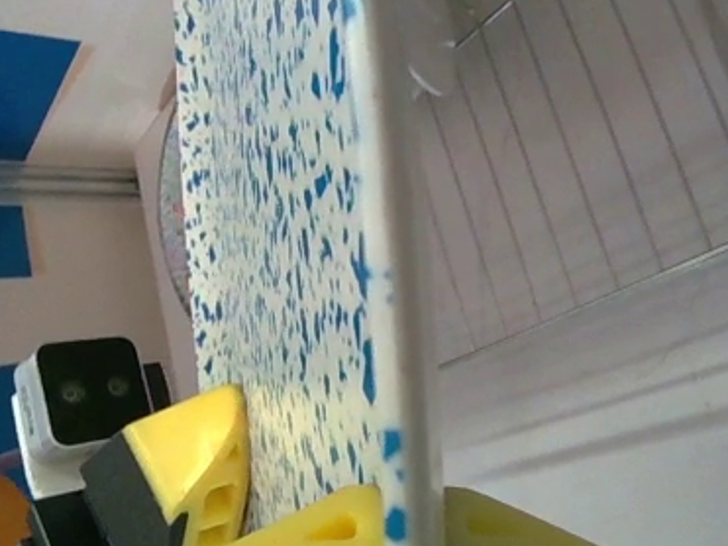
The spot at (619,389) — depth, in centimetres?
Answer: 44.5 centimetres
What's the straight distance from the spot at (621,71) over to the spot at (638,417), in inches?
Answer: 7.7 inches
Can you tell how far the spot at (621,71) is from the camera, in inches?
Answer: 16.5 inches
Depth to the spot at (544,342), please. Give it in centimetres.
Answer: 48.9 centimetres
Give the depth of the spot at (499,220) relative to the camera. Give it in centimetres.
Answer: 51.2 centimetres
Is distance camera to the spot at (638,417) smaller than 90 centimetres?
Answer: yes
